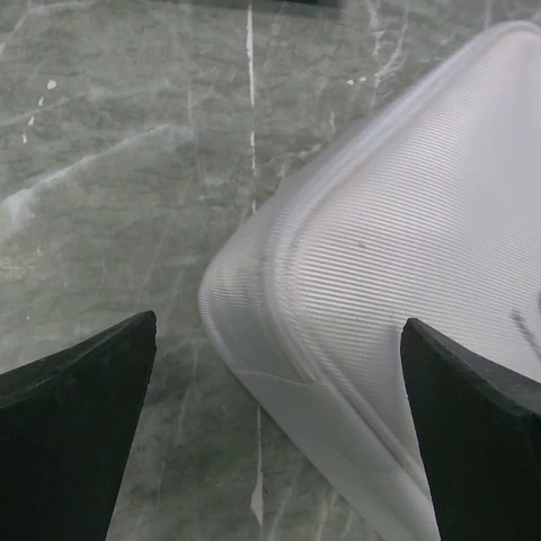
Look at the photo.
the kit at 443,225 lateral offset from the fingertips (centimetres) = 6.6 to the right
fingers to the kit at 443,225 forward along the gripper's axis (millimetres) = 49
